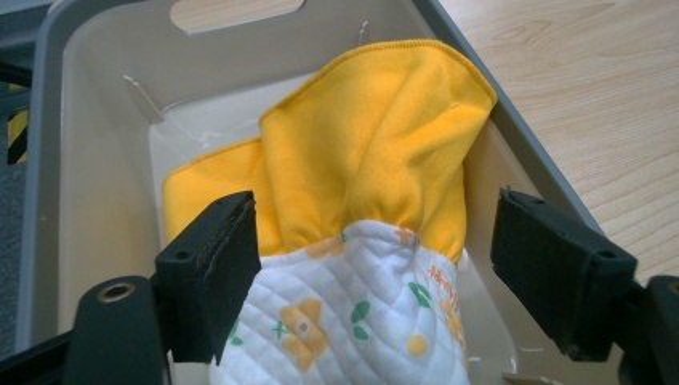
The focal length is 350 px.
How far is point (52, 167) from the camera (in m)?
0.140
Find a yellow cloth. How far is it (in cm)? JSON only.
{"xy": [354, 156], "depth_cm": 13.4}
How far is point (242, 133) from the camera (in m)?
0.247
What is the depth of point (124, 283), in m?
0.066
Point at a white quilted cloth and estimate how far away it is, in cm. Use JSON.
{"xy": [349, 316], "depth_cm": 13.0}
